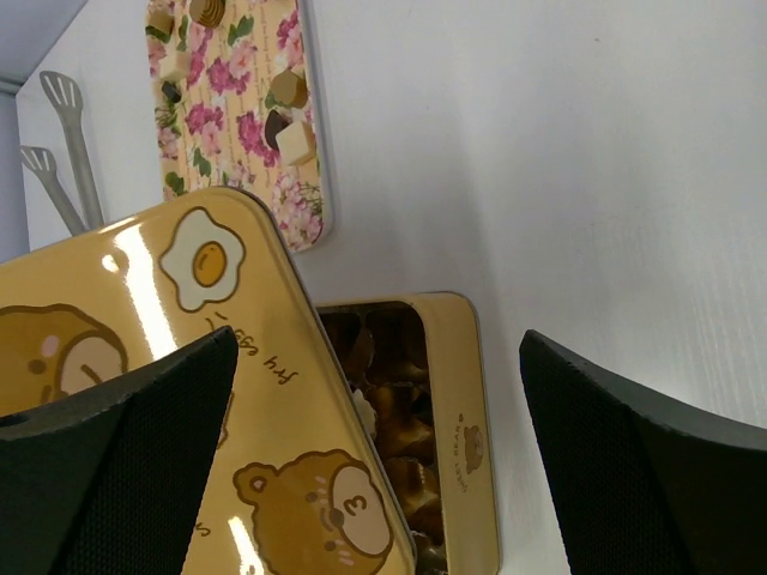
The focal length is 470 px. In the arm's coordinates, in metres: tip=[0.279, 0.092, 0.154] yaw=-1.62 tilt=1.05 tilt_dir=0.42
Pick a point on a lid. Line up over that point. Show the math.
Lid: at (100, 304)
Where the gripper would land: (536, 322)
Gap right in the image ≈ -0.087 m
Gap up in the image ≈ 0.011 m
Image right, in the arm's axes = (cos(yaw), sin(yaw)) = (cos(-1.62), sin(-1.62)) = (-0.049, -0.999)
Image up, in the arm's axes = (-sin(yaw), cos(yaw)) = (0.999, -0.049)
Move = gap right * image right + gap up * image up = -0.087 * (-0.049, -0.999) + 0.011 * (0.999, -0.049) = (0.015, 0.086) m
New position = tip + move = (0.279, 0.092) + (0.015, 0.086) = (0.294, 0.178) m
Distance to move = sqrt(0.015^2 + 0.086^2) = 0.087 m
Lined up before moving (within 0.02 m)? 0.087 >= 0.02, so no
